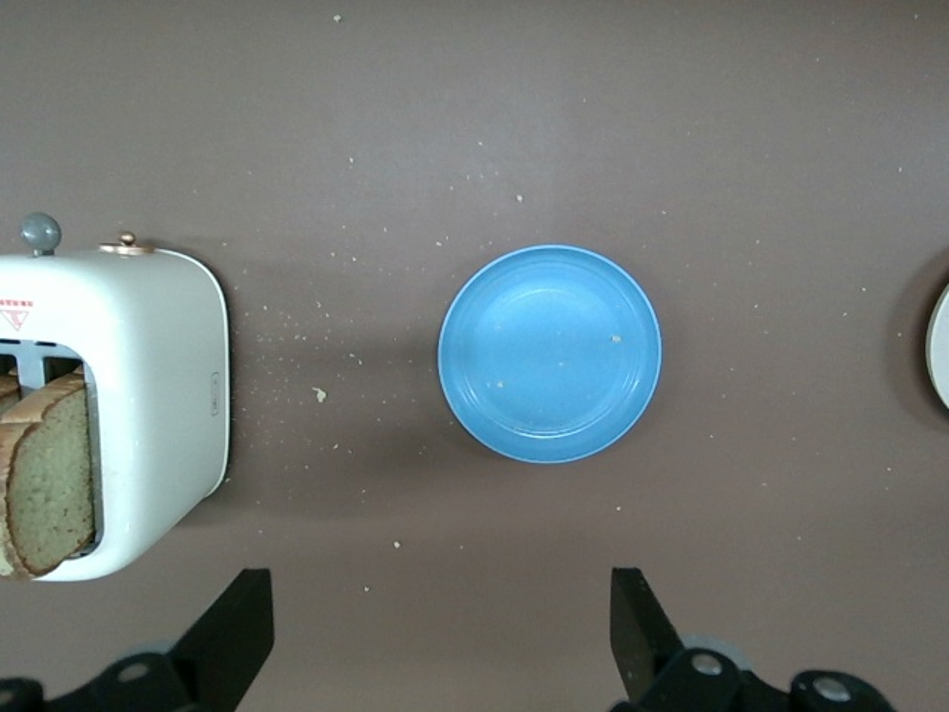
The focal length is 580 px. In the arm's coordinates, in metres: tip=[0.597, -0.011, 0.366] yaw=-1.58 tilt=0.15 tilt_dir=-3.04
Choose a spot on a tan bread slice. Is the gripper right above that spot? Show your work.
Tan bread slice: at (48, 522)
Spot straight below the gripper: (461, 338)
Gap right in the picture ≈ -0.246 m
Gap up in the picture ≈ -0.070 m
Picture right, in the arm's axes = (cos(yaw), sin(yaw)) = (cos(-1.58), sin(-1.58)) = (-0.009, -1.000)
Picture up, in the arm's axes = (-sin(yaw), cos(yaw)) = (1.000, -0.009)
Move = gap right * picture right + gap up * picture up = -0.246 * (-0.009, -1.000) + (-0.070) * (1.000, -0.009) = (-0.068, 0.247) m
Goal = tip + move = (0.597, -0.011) + (-0.068, 0.247) = (0.529, 0.236) m
Length of the move = sqrt((-0.068)^2 + 0.247^2) = 0.256 m
Lined up (within 0.02 m)? 0.256 >= 0.02, so no
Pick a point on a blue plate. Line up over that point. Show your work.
Blue plate: at (549, 344)
Spot straight below the gripper: (461, 338)
Gap right in the picture ≈ 0.080 m
Gap up in the picture ≈ -0.008 m
Picture right, in the arm's axes = (cos(yaw), sin(yaw)) = (cos(-1.58), sin(-1.58)) = (-0.009, -1.000)
Picture up, in the arm's axes = (-sin(yaw), cos(yaw)) = (1.000, -0.009)
Move = gap right * picture right + gap up * picture up = 0.080 * (-0.009, -1.000) + (-0.008) * (1.000, -0.009) = (-0.009, -0.080) m
Goal = tip + move = (0.597, -0.011) + (-0.009, -0.080) = (0.588, -0.091) m
Length of the move = sqrt((-0.009)^2 + (-0.080)^2) = 0.081 m
Lined up before moving (within 0.02 m)? 0.081 >= 0.02, so no
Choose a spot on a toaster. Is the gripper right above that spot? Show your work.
Toaster: at (134, 312)
Spot straight below the gripper: (461, 338)
Gap right in the picture ≈ -0.210 m
Gap up in the picture ≈ 0.048 m
Picture right, in the arm's axes = (cos(yaw), sin(yaw)) = (cos(-1.58), sin(-1.58)) = (-0.009, -1.000)
Picture up, in the arm's axes = (-sin(yaw), cos(yaw)) = (1.000, -0.009)
Move = gap right * picture right + gap up * picture up = -0.210 * (-0.009, -1.000) + 0.048 * (1.000, -0.009) = (0.050, 0.210) m
Goal = tip + move = (0.597, -0.011) + (0.050, 0.210) = (0.647, 0.199) m
Length of the move = sqrt(0.050^2 + 0.210^2) = 0.216 m
Lined up (within 0.02 m)? 0.216 >= 0.02, so no
